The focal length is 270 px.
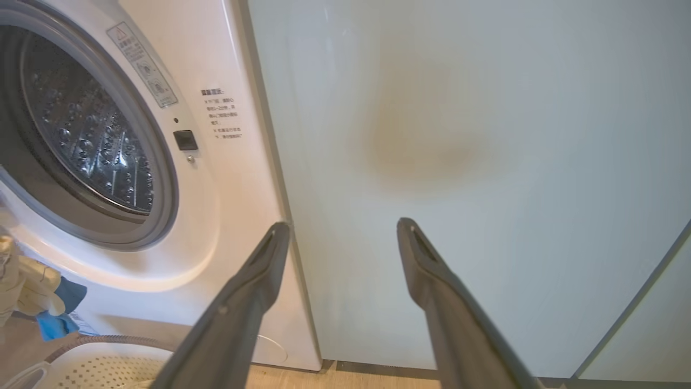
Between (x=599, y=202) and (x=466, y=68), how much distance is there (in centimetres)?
19.4

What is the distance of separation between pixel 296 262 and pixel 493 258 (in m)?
0.237

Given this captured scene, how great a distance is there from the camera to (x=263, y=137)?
0.256 m

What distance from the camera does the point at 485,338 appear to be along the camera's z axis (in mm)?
61

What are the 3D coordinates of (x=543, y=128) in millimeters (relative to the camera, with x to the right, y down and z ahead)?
(173, -57, 224)

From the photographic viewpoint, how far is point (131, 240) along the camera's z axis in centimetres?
39.8

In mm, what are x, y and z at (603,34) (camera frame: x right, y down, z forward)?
(194, -119, 185)

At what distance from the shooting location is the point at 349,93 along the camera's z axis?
0.748ft

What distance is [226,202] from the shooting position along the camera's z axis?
304 mm

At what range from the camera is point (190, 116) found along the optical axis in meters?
0.273

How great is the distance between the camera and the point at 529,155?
0.237 metres

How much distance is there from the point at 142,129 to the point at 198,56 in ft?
0.414

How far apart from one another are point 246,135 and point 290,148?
0.044 m

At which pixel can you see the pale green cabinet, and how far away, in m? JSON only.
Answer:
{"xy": [458, 161], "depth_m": 0.248}

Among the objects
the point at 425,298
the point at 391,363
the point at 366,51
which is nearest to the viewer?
the point at 425,298

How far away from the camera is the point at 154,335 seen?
0.509 m

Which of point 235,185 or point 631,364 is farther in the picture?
point 631,364

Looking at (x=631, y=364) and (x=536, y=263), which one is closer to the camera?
(x=536, y=263)
